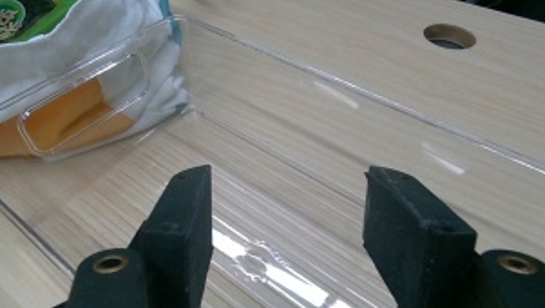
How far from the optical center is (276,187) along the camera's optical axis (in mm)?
258

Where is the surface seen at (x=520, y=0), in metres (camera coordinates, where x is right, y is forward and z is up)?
(0.547, 0.903, 0.337)

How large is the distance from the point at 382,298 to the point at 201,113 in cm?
18.7

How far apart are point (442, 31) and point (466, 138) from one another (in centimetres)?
16.5

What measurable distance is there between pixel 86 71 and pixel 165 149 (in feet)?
0.254

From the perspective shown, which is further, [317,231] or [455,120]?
[455,120]

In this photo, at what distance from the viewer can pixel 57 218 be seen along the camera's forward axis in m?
0.237

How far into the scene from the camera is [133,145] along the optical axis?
0.925 ft

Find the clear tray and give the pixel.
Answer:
(509, 162)

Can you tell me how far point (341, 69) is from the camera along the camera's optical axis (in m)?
0.354

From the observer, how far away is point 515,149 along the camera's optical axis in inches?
11.32

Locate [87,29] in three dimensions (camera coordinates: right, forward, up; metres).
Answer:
(-0.104, 0.219, 0.070)

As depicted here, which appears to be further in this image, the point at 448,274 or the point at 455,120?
the point at 455,120

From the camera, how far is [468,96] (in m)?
0.330

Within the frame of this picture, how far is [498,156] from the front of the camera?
28.2cm

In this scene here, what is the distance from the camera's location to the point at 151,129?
294mm

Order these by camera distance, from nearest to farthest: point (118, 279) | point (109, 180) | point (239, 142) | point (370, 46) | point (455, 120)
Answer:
point (118, 279) < point (109, 180) < point (239, 142) < point (455, 120) < point (370, 46)

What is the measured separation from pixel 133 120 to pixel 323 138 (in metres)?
0.139
